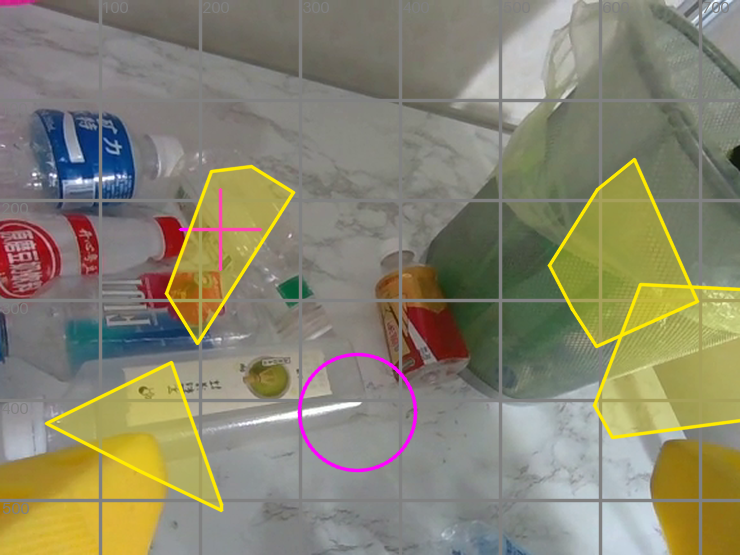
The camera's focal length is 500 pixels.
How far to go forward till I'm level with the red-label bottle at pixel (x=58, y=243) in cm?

Approx. 20.4 cm.

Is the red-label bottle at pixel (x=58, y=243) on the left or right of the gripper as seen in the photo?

Left.

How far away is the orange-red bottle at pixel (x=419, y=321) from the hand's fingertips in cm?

Approx. 32.2 cm.

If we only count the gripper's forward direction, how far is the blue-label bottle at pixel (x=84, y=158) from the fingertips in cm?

Approx. 25.3 cm.

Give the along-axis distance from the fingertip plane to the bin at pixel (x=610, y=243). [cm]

Approx. 24.1 cm.

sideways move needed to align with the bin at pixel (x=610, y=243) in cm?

13.1 cm right.

